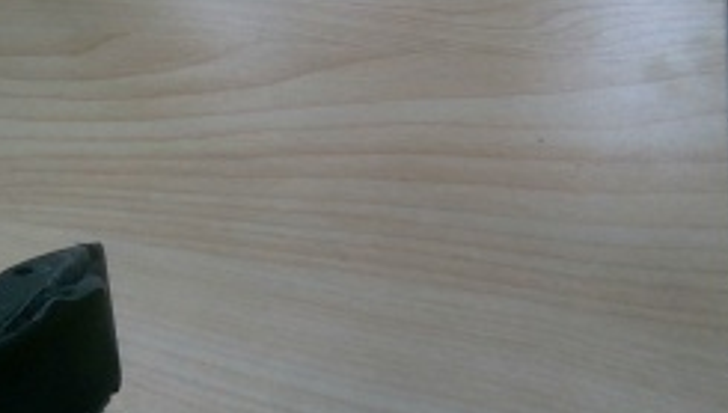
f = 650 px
Input: How far away from the viewer does the point at (595, 274) sit? [inches] No need to be exact.
Output: 5
Input: How far apart, point to point, are the point at (352, 126) and the point at (595, 66)? [inches] No need to be exact.
Output: 3
Input: Distance of the point at (664, 147) from the lens? [inches] No need to be exact.
Output: 6
Input: If I drew a straight line from the point at (239, 271) to the point at (105, 72), how long would it be? [inches] No need to be exact.
Output: 4
